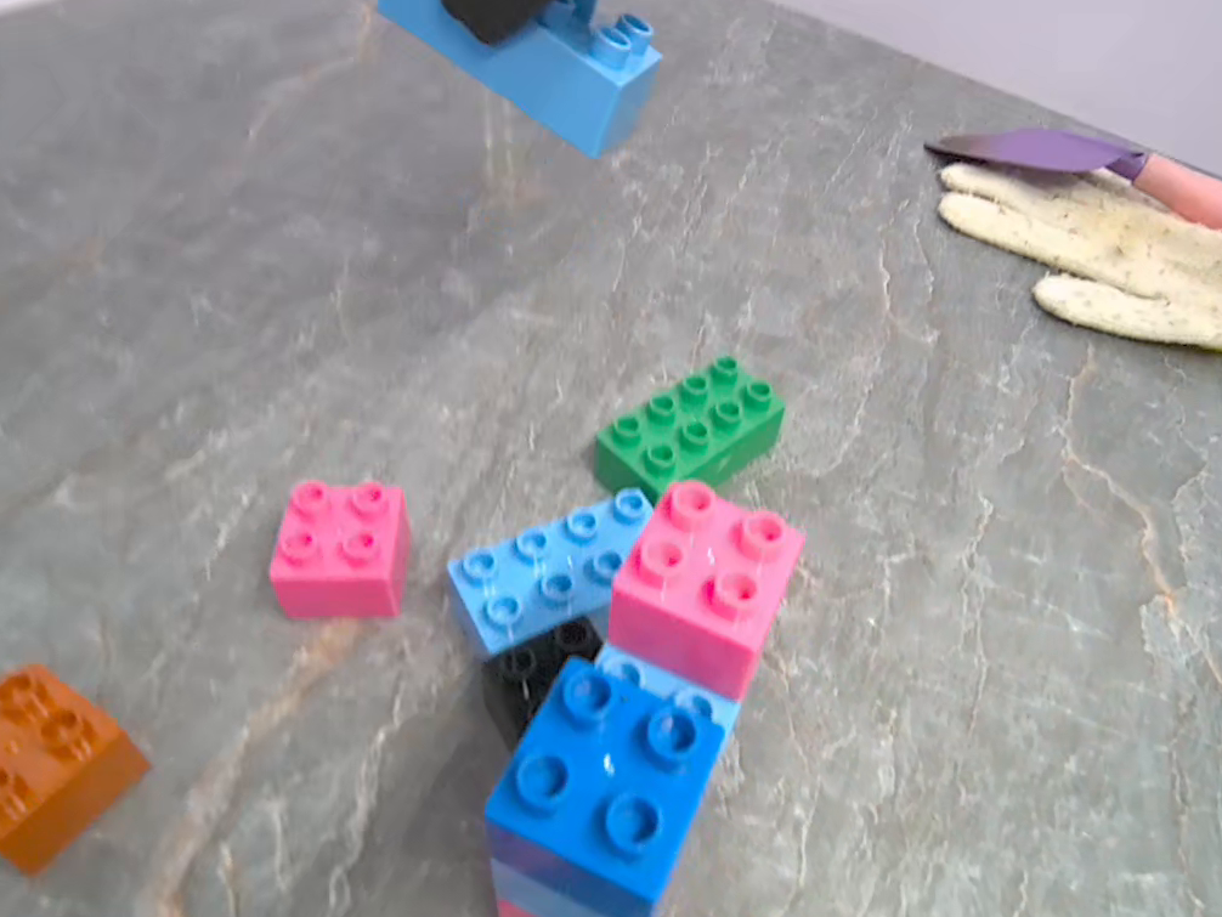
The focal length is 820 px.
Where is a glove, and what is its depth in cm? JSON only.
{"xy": [1184, 273], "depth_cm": 40.8}
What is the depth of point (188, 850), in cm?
19.8
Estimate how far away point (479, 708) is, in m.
0.228
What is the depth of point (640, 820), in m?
0.134
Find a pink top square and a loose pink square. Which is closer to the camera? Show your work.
Pink top square: pixel (707, 584), depth ≈ 16.6 cm
Loose pink square: pixel (339, 549), depth ≈ 23.1 cm
Compare the depths: 16.6 < 23.1
Answer: pink top square
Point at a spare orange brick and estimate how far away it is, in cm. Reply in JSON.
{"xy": [22, 760], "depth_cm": 18.7}
